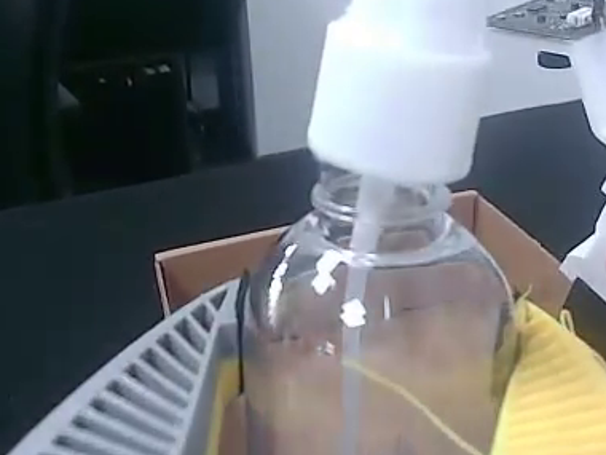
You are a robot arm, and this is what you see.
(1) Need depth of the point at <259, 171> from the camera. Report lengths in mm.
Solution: 523 mm
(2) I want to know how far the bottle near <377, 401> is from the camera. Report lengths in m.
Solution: 0.102 m
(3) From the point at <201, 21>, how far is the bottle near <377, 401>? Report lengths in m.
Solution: 1.582 m
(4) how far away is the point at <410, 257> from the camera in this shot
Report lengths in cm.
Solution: 10.1 cm
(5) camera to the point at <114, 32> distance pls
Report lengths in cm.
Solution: 155.3 cm
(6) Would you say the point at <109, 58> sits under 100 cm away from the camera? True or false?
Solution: False
